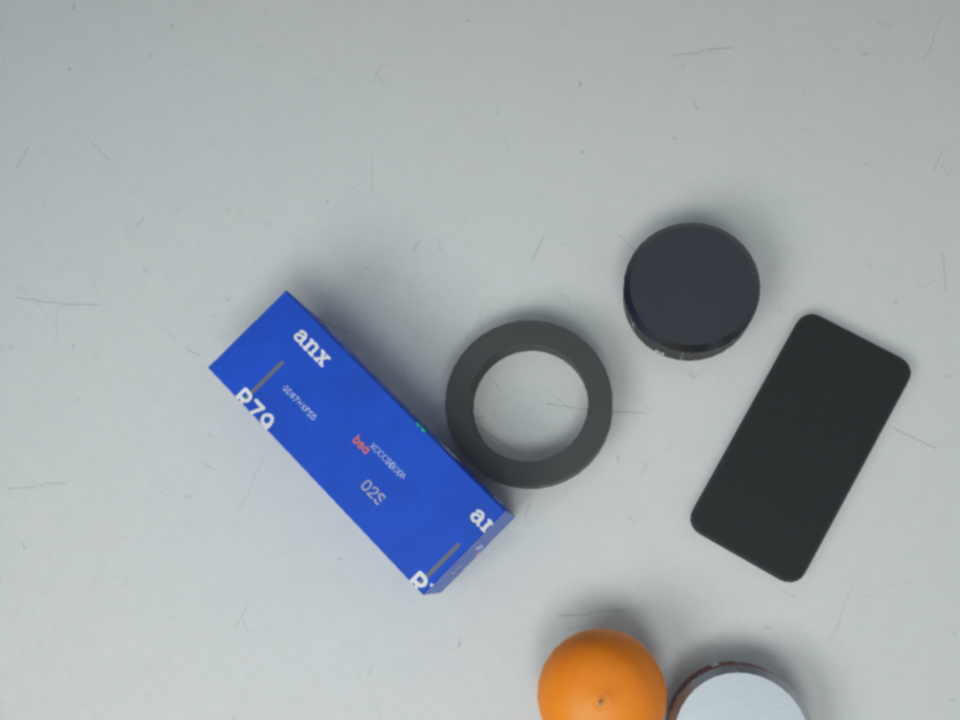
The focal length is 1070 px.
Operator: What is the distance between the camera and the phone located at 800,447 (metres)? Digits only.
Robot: 0.671
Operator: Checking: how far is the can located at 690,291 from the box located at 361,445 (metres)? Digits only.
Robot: 0.226
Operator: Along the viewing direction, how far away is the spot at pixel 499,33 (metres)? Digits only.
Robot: 0.759
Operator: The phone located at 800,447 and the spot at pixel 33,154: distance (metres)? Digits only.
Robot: 0.578
